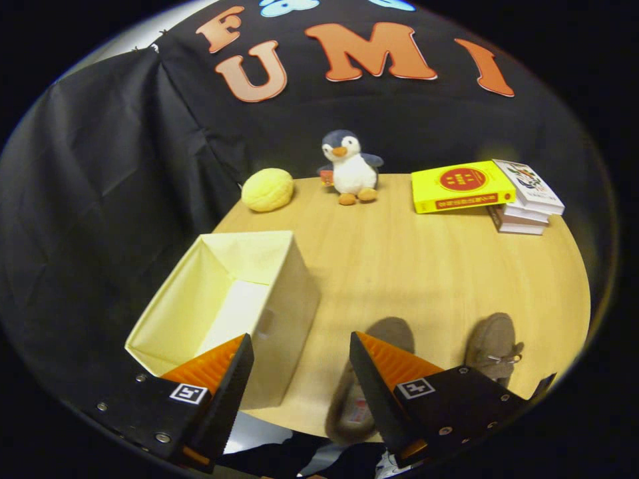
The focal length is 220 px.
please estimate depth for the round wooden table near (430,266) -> 14.8 in
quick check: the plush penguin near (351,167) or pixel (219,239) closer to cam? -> Pixel (219,239)
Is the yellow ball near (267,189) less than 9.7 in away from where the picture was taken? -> No
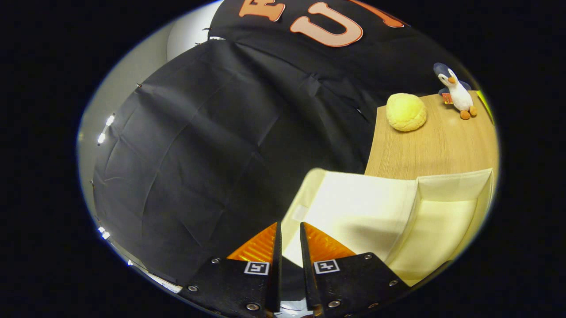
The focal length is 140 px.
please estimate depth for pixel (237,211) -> 25.2 in
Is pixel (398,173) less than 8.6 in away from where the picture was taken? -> No
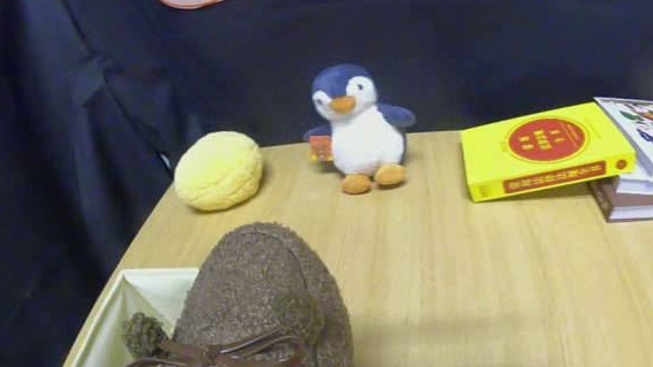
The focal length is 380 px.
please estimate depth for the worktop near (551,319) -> 13.7 in
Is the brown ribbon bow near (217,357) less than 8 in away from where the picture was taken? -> Yes
